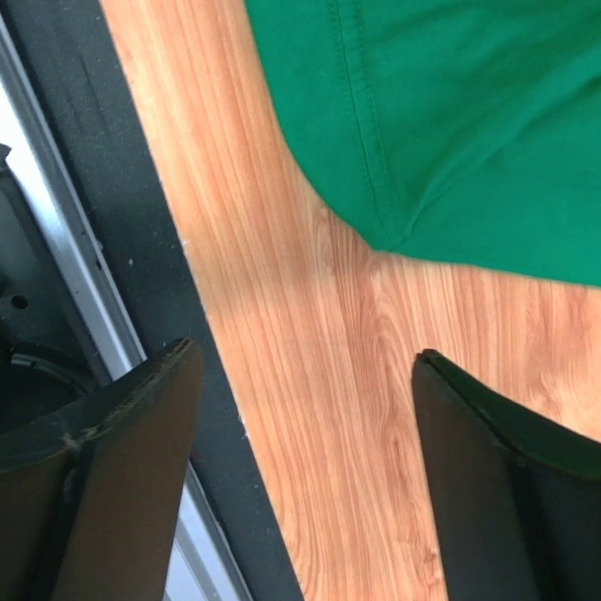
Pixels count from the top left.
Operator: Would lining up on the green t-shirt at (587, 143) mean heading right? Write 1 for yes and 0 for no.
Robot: 1
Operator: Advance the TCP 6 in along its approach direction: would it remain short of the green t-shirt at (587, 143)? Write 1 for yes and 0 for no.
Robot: 0
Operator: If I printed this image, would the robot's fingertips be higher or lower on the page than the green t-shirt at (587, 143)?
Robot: lower
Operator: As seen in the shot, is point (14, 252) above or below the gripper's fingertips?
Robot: above
